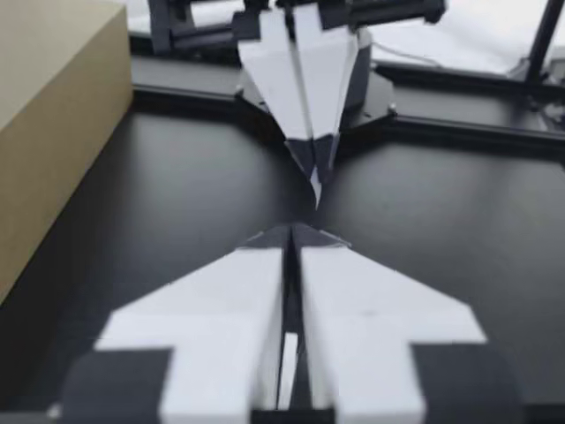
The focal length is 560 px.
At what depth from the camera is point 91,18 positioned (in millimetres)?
560

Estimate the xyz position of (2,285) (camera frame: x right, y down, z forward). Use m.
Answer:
(-0.226, 0.058, 0.426)

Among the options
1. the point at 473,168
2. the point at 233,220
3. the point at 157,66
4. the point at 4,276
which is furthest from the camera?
the point at 157,66

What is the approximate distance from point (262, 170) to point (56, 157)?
0.205 meters

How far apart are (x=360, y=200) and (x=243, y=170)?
128 mm

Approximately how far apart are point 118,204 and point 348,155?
0.256 meters

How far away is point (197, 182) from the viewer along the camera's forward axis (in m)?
0.571

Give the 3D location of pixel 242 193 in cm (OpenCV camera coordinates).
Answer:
(-5.8, -1.6, 56.4)

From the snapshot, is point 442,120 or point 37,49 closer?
point 37,49

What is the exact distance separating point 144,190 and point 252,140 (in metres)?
0.147

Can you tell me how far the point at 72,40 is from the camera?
0.515 meters

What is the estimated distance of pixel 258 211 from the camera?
1.780 ft

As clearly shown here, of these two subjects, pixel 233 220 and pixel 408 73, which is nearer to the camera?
pixel 233 220

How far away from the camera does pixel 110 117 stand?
61.2 cm

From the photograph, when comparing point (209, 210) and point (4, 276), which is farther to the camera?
point (209, 210)

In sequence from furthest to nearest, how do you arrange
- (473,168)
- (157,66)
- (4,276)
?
(157,66), (473,168), (4,276)

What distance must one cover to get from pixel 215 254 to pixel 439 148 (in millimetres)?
315

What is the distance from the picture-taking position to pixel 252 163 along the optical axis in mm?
607

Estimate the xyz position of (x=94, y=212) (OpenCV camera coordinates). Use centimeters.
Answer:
(-18.9, 0.3, 52.0)

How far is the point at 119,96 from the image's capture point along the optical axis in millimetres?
630

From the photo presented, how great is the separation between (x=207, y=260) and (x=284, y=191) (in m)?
0.124

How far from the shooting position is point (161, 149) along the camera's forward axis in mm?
612

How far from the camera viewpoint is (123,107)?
2.138 ft
